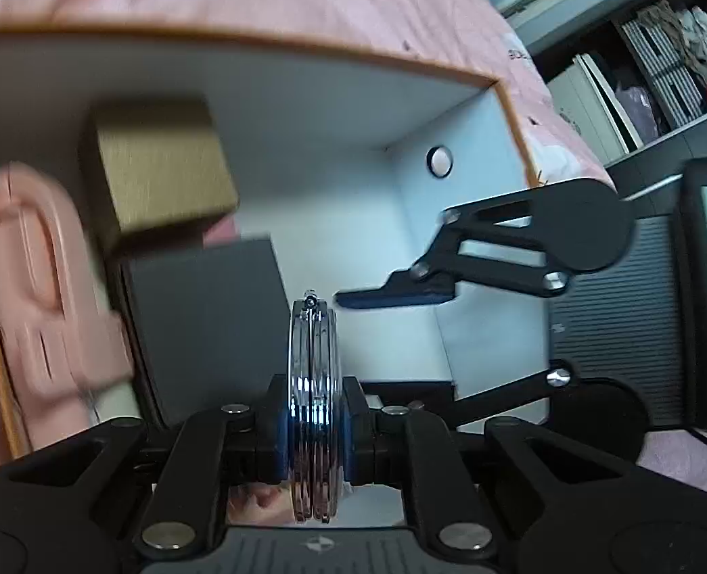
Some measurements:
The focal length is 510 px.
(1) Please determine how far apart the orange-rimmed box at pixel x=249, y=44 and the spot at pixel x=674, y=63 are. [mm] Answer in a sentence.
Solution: distance from the orange-rimmed box at pixel x=249, y=44 to the spot at pixel x=674, y=63 is roughly 2238 millimetres
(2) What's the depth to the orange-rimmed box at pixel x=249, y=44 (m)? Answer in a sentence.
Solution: The z-distance from the camera to the orange-rimmed box at pixel x=249, y=44 is 0.187 metres.
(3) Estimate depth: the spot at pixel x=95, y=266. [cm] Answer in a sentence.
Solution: Relative to the camera, the spot at pixel x=95, y=266 sits at a depth of 21.2 centimetres.
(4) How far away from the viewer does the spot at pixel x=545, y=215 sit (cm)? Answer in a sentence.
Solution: The distance from the camera to the spot at pixel x=545, y=215 is 20.4 centimetres.
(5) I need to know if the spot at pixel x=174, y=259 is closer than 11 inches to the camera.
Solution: Yes.
